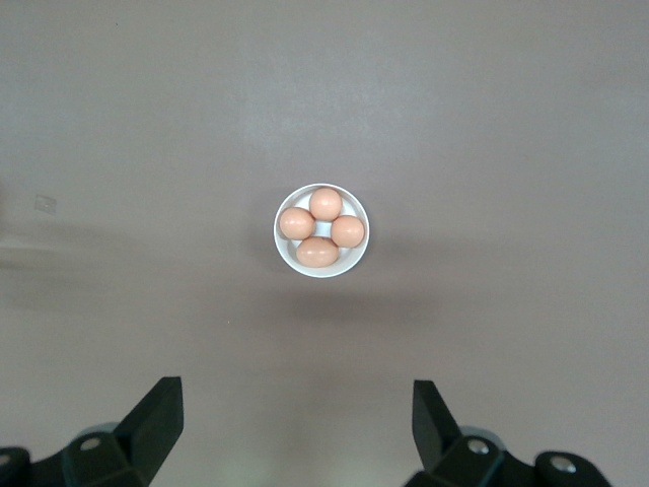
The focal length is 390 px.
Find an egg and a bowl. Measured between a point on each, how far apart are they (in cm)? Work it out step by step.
Egg: pixel (316, 253), depth ≈ 49.4 cm
Bowl: pixel (298, 198), depth ≈ 50.6 cm
Gap across the image ≈ 7.4 cm
Depth gap = 50.6 - 49.4 = 1.2 cm
Distance = sqrt(gap across the image^2 + depth gap^2) = sqrt(7.4^2 + 1.2^2) = 7.5 cm
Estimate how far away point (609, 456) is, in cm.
59.3
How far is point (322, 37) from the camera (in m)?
0.490
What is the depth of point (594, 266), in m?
0.536
